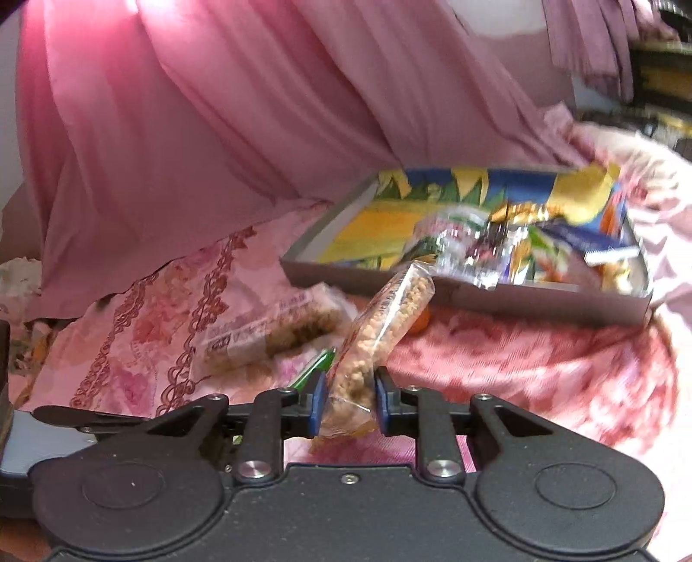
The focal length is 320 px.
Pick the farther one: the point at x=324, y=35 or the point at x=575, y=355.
The point at x=324, y=35.
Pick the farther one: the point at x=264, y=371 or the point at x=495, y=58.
The point at x=495, y=58.
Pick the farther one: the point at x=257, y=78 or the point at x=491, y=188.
The point at x=257, y=78.
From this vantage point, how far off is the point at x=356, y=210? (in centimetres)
45.0 cm.
